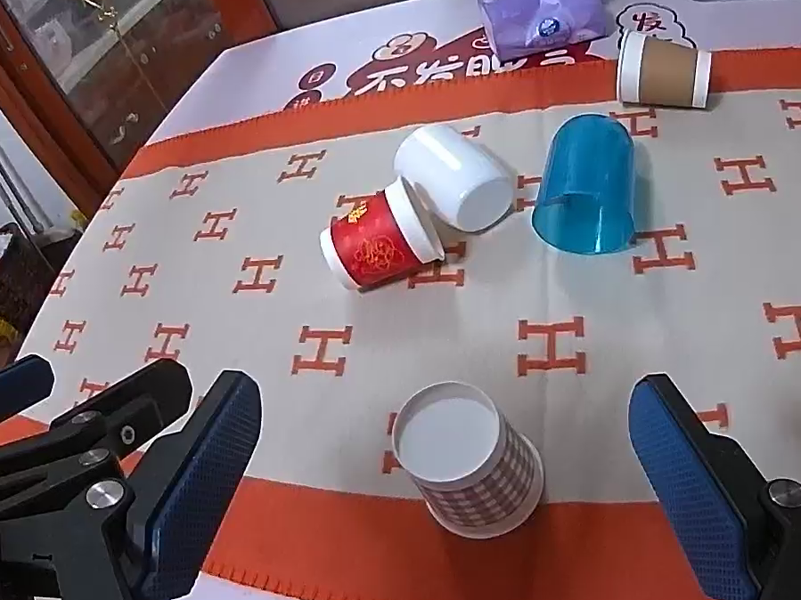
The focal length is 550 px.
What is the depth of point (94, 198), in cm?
136.6
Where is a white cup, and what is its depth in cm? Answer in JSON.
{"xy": [457, 179], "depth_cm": 42.7}
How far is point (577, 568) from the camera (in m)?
0.262
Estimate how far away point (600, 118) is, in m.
0.424
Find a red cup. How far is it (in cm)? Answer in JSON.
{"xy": [388, 239], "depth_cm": 40.4}
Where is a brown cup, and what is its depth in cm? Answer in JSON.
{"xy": [670, 74], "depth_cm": 45.8}
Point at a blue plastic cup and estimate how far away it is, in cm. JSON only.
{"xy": [586, 190], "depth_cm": 36.8}
